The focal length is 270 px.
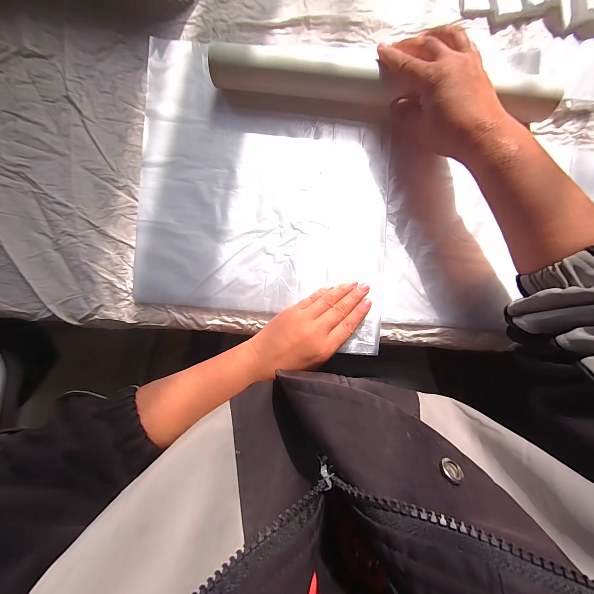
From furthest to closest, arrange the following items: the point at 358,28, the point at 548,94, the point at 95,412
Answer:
the point at 358,28 > the point at 548,94 > the point at 95,412

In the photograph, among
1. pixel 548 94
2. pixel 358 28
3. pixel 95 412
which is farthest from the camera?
pixel 358 28

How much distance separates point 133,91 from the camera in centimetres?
32.2

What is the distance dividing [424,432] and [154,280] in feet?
0.986

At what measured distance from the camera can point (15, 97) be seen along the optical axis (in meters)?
0.324

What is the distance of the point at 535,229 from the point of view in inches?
8.71

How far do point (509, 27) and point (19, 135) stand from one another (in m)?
0.582

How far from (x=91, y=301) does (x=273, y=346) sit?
0.230 m

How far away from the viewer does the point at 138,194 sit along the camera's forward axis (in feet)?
1.043

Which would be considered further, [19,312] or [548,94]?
[19,312]

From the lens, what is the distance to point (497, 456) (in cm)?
19.6

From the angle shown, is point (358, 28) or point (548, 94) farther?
point (358, 28)

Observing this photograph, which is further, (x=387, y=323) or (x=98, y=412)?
(x=387, y=323)

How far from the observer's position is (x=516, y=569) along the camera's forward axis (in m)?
0.094

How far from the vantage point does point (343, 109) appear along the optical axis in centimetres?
30.7

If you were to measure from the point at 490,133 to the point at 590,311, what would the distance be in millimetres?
159

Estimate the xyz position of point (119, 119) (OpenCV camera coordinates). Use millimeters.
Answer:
(-210, -209, 321)

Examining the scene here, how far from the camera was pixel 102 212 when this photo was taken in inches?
12.51

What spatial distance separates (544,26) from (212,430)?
54.0 centimetres

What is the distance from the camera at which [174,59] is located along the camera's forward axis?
0.320 m

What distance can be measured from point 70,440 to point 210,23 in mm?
452

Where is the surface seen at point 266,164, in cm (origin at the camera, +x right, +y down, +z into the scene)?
(-3.5, -15.4, 31.6)

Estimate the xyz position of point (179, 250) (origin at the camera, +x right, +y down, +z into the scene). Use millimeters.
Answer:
(-135, -54, 310)
